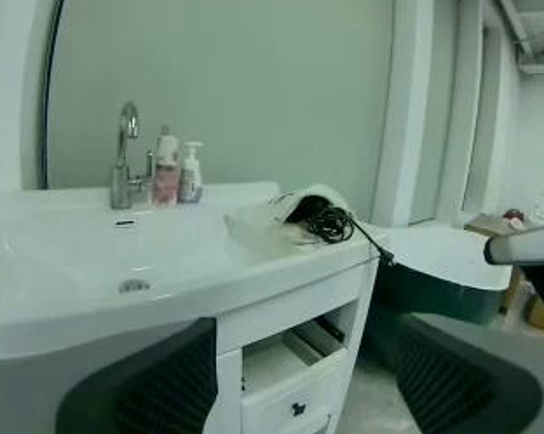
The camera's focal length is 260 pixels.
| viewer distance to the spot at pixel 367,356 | 116.9 cm. |
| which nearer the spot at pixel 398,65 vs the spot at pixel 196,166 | The spot at pixel 196,166. |
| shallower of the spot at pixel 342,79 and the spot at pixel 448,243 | The spot at pixel 342,79. |
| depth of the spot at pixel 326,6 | 98.9 cm. |
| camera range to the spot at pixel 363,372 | 109.6 cm. |
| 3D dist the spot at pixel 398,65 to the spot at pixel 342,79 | 45.7 cm. |
